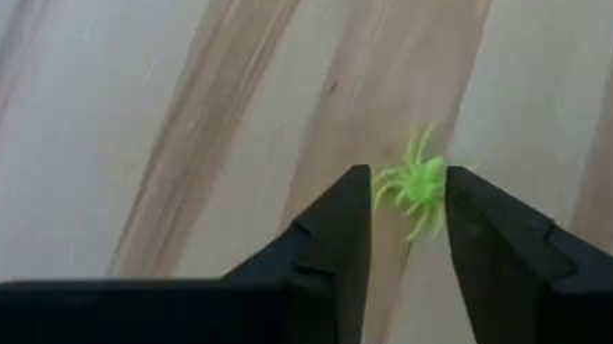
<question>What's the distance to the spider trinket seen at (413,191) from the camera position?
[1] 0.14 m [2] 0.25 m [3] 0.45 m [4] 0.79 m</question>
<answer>1</answer>
